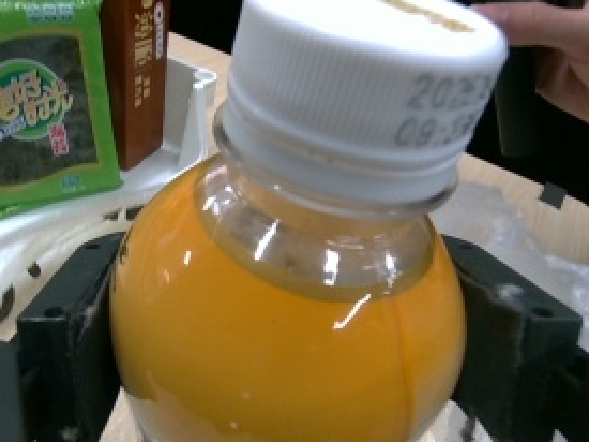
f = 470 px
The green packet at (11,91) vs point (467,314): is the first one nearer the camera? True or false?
False.
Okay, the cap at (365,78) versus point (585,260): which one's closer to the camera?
The cap at (365,78) is in front.
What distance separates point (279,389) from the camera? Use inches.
The camera is 2.5 in from point (279,389).
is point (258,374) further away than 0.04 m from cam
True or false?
True.
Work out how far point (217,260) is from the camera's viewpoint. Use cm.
6.7 cm, roughly.
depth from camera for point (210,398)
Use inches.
The camera is 2.5 in from point (210,398).
